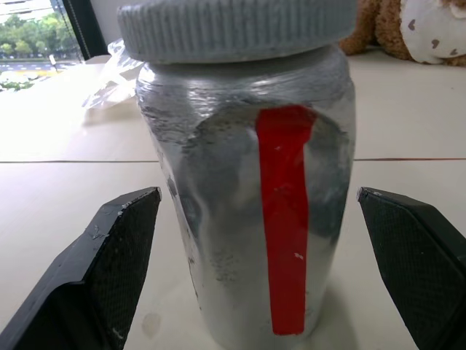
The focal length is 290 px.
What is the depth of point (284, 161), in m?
0.06
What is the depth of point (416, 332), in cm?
6.7
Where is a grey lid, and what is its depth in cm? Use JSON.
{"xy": [162, 30], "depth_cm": 5.5}
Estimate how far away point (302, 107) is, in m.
0.06
